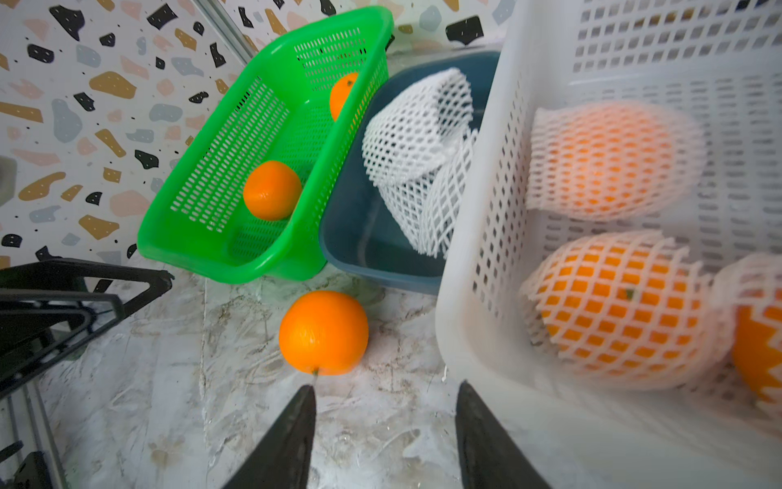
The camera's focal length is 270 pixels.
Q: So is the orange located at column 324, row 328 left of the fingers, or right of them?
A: left
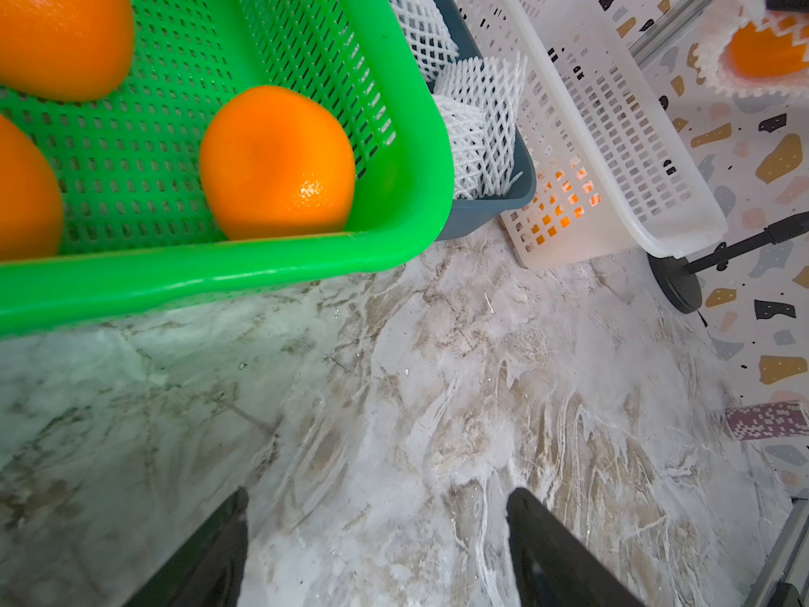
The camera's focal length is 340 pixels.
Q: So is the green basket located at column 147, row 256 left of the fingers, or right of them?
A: left
